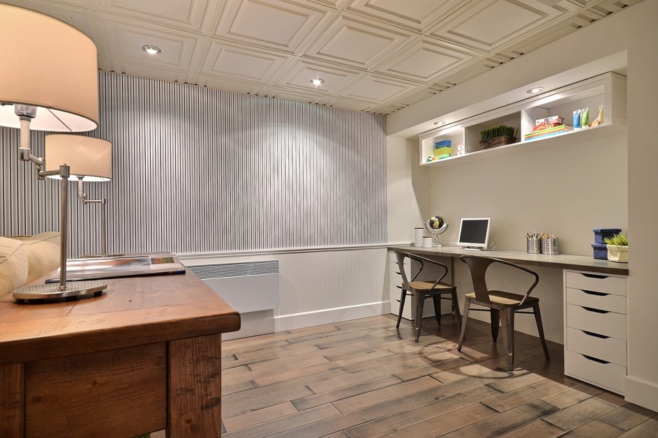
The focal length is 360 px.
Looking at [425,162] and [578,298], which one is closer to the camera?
[578,298]

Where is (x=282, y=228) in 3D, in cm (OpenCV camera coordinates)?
(-51, 10, 393)

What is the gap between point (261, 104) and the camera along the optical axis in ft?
12.6

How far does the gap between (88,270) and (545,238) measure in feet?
11.4

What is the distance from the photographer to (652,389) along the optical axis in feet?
7.04

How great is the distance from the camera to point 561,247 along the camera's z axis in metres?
3.32

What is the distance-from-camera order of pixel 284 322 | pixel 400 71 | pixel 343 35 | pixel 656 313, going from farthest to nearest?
pixel 284 322 > pixel 400 71 > pixel 343 35 > pixel 656 313

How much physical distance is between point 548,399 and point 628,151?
1.62 m

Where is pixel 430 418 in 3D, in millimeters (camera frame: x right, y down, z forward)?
(572, 1131, 2068)

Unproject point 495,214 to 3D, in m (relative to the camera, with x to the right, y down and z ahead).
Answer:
(1.81, -0.05, 3.96)

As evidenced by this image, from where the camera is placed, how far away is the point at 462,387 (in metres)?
2.45

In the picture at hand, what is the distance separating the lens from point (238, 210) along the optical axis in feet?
12.2

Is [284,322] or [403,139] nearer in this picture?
[284,322]

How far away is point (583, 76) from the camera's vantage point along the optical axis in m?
2.72

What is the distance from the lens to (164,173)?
339 cm

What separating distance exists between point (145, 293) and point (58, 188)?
2580mm

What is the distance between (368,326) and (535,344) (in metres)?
1.57

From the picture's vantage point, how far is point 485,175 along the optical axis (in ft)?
13.4

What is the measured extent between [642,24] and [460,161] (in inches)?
83.2

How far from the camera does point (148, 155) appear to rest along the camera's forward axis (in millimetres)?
3326

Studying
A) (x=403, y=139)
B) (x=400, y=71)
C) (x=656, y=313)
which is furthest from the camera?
(x=403, y=139)

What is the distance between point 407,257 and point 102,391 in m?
3.68

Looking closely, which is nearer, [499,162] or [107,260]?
[107,260]
